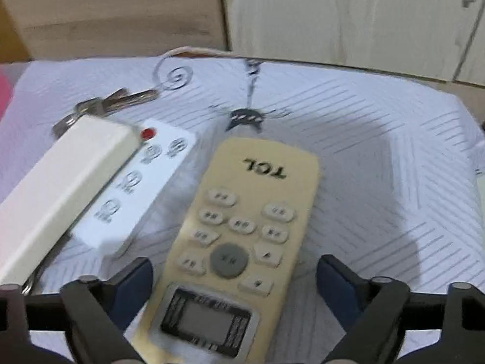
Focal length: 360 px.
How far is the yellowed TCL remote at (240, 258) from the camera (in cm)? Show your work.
True size ~ 5.5 cm
Endpoints: (176, 237), (291, 275)
Size in the image = sqrt((291 - 176)**2 + (275 - 237)**2) = 121 px
Depth = focal length * true size / size in the image = 360 * 5.5 / 121 = 16.4 cm
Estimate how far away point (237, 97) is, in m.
0.231
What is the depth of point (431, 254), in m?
0.161
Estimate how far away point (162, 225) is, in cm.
18.6
